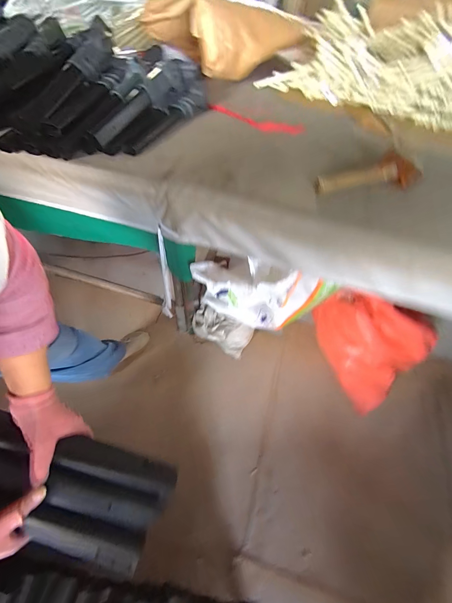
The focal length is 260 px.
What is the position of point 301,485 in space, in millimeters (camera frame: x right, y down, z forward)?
(268, 653, 926)

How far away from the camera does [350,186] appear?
0.630 meters

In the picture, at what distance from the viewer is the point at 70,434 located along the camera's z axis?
0.400m

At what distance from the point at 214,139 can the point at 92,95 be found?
14.27 inches

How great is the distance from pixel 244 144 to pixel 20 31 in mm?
735

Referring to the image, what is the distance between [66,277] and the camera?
45.27 inches

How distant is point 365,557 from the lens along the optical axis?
83.0cm

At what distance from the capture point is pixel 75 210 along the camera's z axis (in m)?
0.797

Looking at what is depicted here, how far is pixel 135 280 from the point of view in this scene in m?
1.410

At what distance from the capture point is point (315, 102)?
0.912 metres

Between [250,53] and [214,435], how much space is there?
141.5 centimetres

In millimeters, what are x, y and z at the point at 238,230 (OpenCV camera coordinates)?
(30, -173, 633)

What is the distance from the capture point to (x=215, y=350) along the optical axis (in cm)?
116.4

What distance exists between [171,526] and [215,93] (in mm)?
1516

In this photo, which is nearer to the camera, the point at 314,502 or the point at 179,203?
the point at 179,203

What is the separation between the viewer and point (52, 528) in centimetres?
35.9

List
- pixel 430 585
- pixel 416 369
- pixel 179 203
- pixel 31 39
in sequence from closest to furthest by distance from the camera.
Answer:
1. pixel 179 203
2. pixel 31 39
3. pixel 430 585
4. pixel 416 369

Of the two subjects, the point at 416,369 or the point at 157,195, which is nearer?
the point at 157,195

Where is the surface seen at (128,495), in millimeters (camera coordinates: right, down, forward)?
(-147, 293, 392)

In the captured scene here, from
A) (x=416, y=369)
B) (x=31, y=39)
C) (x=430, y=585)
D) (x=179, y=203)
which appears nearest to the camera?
(x=179, y=203)

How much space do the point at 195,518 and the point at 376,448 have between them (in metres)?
0.760

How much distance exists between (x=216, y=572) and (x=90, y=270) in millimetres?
1292

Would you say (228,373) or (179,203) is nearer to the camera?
(179,203)
